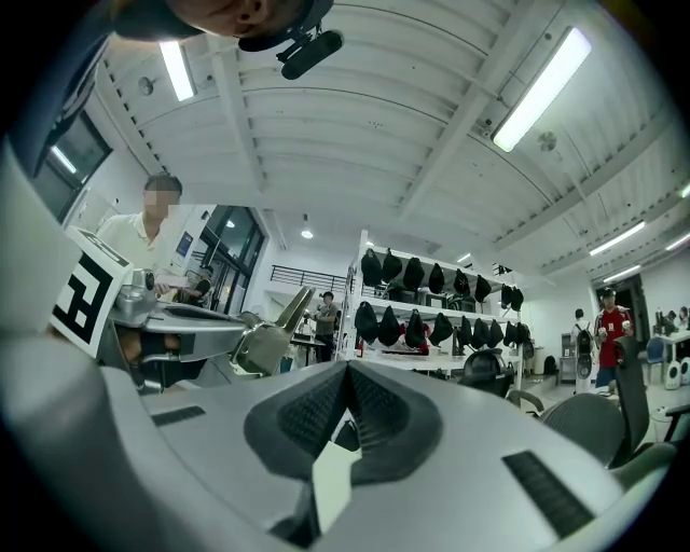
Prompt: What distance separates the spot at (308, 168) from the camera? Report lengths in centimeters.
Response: 172.8 centimeters.

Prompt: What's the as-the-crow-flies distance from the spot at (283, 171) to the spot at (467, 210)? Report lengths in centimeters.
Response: 255.7 centimeters.

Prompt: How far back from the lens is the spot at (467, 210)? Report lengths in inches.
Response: 75.6 inches.

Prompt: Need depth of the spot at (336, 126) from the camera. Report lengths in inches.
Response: 48.4 inches.

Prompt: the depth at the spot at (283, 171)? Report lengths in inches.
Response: 69.8 inches.

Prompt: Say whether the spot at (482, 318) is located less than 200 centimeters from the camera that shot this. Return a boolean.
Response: True

